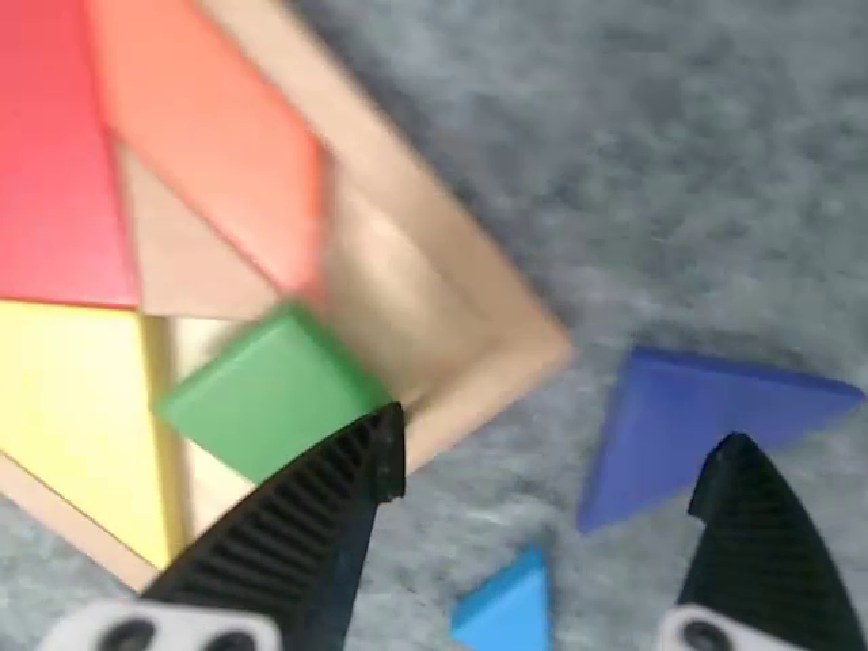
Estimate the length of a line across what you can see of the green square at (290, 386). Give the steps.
True size ≈ 3.6 cm
Edges: (210, 455), (341, 344)
Size in pixels = √((341 - 210)² + (455 - 344)²) = 172 px
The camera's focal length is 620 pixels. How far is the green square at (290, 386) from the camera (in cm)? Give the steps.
Depth = focal length × true size / size in pixels = 620 × 3.6 / 172 = 13.0 cm
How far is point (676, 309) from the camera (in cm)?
12.3
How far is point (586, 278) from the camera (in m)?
0.12
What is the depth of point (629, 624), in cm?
16.2
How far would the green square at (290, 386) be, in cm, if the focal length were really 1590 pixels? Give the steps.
Depth = focal length × true size / size in pixels = 1590 × 3.6 / 172 = 33.3 cm
